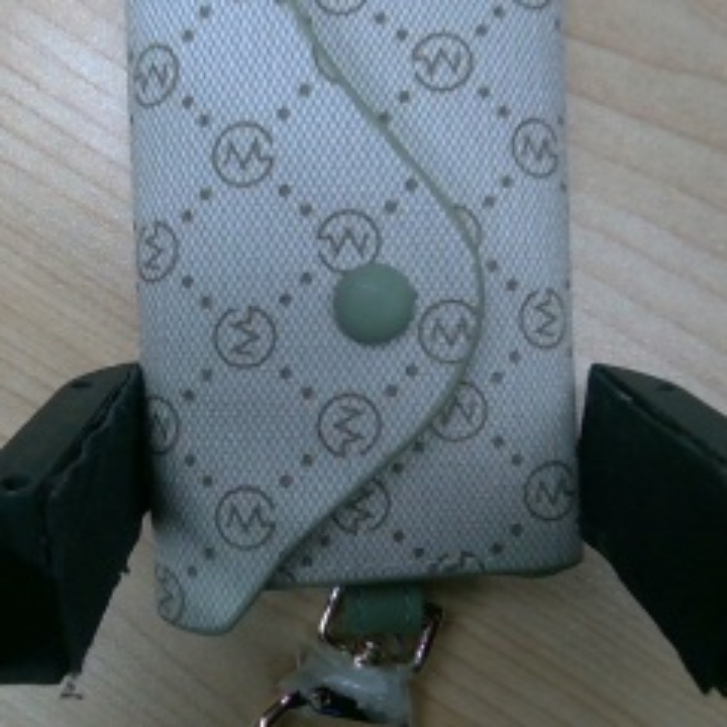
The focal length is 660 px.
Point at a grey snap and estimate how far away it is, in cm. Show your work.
Location: (371, 304)
Opposite edges: (344, 332), (402, 274)
Size in pixels = sqrt((402 - 344)^2 + (332 - 274)^2) = 82 px
Actual size ≈ 1.0 cm
Distance from the camera = focal length * actual size / size in pixels = 660 * 1.0 / 82 = 8.0 cm
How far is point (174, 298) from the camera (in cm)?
7.7
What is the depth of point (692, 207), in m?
0.110
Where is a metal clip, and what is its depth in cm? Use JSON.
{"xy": [346, 689], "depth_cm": 10.3}
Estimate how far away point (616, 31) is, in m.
0.109
